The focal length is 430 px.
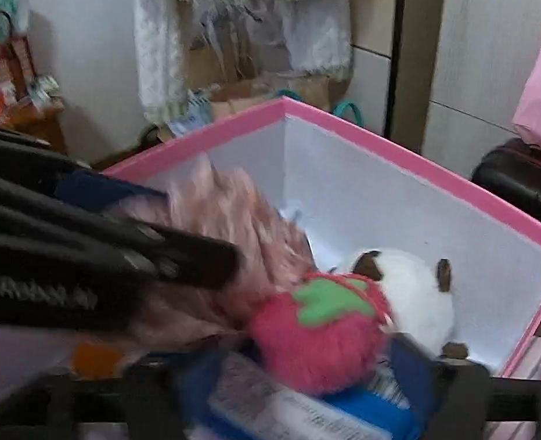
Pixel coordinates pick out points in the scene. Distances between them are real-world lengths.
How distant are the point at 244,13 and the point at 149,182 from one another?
125.8cm

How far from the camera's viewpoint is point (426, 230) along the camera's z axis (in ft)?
0.778

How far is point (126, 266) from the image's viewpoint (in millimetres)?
97

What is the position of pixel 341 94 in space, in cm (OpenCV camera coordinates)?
(20.7, -37.5, 124.7)

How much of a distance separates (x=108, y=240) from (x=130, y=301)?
16 millimetres

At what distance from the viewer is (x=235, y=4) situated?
1321 mm

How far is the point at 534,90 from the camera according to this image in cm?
62.5

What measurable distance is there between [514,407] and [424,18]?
102.1cm

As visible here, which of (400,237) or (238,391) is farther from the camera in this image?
(400,237)

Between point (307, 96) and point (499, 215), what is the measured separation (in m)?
0.976

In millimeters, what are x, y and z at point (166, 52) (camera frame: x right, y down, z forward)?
(-238, -381, 916)

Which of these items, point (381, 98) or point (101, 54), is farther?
point (101, 54)

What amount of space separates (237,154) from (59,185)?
136 mm

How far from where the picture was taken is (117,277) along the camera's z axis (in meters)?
0.094

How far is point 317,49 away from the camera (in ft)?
3.678

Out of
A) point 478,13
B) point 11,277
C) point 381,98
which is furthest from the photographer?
point 381,98

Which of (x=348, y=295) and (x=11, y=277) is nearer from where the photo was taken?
(x=11, y=277)

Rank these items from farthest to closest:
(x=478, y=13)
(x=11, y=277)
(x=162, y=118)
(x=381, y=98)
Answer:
(x=381, y=98)
(x=162, y=118)
(x=478, y=13)
(x=11, y=277)

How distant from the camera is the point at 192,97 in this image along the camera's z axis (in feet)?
3.720

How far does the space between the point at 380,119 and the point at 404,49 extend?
221 mm

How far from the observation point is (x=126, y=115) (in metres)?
1.529

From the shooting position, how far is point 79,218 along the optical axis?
0.100 metres

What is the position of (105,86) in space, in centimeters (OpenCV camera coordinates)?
(-59.0, -47.8, 141.4)
